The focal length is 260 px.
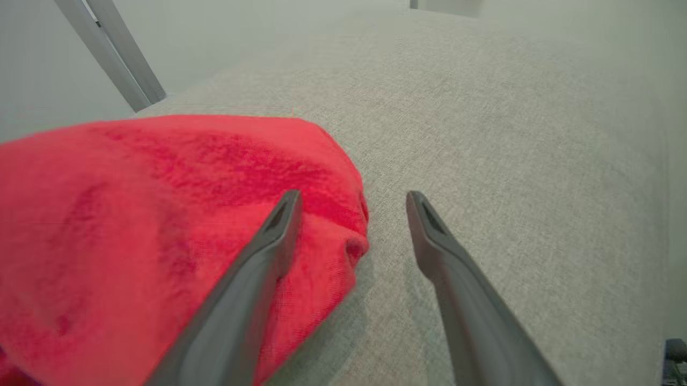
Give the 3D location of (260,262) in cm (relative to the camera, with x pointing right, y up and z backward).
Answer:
(-2.4, -2.2, -7.4)

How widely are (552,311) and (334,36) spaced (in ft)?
1.315

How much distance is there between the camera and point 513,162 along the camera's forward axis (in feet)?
0.639

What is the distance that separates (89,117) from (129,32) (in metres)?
0.174

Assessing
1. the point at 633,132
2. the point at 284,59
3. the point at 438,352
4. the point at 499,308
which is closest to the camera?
the point at 499,308

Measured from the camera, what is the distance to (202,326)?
0.057 m

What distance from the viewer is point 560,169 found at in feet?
0.633

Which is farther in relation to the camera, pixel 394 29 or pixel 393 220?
pixel 394 29

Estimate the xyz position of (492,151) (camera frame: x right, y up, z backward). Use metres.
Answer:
(0.114, 0.025, -0.201)

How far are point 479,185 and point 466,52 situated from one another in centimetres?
22.3

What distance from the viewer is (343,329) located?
0.406 ft

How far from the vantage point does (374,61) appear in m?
0.309

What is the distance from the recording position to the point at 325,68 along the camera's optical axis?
30.2 cm

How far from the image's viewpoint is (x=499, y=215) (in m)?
0.165

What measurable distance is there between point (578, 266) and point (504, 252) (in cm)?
4.6

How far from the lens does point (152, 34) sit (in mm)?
493

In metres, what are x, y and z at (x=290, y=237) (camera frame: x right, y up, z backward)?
(-0.018, -0.018, -0.089)

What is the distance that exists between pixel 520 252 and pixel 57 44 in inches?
26.59

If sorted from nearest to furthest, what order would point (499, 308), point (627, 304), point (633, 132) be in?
1. point (499, 308)
2. point (627, 304)
3. point (633, 132)

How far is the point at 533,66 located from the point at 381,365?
0.346m

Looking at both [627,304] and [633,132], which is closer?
[627,304]

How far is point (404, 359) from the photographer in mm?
117

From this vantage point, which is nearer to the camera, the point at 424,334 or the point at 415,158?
the point at 424,334
